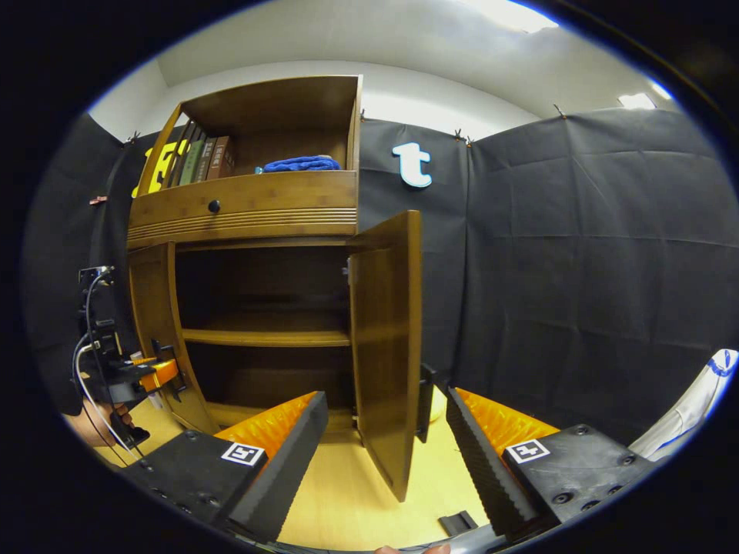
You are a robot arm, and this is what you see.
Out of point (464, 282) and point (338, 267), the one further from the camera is point (464, 282).
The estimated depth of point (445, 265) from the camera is 1167 millimeters.
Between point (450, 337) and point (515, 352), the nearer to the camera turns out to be point (515, 352).
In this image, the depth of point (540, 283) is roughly 796 millimeters.
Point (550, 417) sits 636 millimeters from the camera.
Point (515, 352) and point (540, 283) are 355 millimeters apart.
